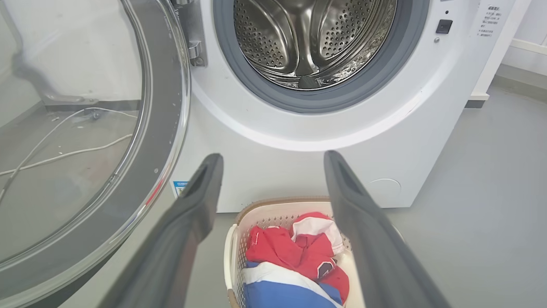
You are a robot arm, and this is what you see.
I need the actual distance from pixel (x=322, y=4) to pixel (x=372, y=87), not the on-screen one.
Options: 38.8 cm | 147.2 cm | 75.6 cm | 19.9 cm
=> 38.8 cm
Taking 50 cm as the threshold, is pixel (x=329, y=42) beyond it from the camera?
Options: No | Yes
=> Yes
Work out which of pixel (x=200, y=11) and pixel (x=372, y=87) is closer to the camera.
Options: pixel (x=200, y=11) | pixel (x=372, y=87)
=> pixel (x=200, y=11)
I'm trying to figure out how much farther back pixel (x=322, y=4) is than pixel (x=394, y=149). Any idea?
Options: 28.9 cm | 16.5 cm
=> 16.5 cm
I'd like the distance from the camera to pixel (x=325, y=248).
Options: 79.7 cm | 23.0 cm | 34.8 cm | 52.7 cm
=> 52.7 cm
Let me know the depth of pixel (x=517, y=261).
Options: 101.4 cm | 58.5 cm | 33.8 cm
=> 58.5 cm
